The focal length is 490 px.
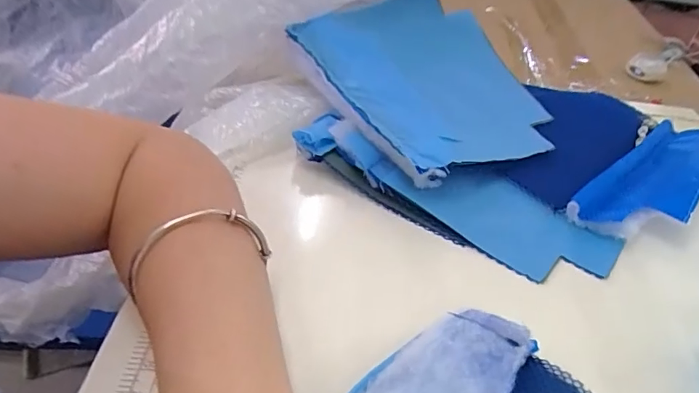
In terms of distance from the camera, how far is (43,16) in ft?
2.27

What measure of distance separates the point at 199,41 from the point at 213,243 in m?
0.26

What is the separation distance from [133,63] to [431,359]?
379 mm

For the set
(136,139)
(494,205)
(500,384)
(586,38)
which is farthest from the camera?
(586,38)

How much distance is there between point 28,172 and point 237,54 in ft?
0.73

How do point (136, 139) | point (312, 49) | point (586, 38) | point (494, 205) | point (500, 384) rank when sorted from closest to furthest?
point (500, 384), point (136, 139), point (494, 205), point (312, 49), point (586, 38)

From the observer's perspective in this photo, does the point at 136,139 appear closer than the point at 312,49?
Yes

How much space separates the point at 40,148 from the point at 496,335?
0.819ft

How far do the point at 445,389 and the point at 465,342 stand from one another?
0.03m

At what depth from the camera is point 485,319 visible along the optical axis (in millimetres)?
256

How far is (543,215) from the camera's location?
1.225ft

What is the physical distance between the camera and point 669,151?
0.45 metres

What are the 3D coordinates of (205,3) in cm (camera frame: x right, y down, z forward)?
(-12.4, -17.1, 46.6)

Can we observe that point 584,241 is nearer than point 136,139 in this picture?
No

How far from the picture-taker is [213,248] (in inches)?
9.66

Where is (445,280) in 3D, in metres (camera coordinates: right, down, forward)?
(0.071, 0.062, 0.346)

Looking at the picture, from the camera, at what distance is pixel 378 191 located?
372 mm

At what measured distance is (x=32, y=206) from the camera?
267 millimetres

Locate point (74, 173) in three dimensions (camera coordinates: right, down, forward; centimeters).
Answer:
(-13.7, -1.1, 27.0)

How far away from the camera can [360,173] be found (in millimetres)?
378

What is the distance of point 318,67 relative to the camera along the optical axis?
17.12 inches

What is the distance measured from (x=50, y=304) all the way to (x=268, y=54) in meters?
0.28

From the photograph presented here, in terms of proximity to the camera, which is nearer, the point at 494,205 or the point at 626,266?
the point at 626,266
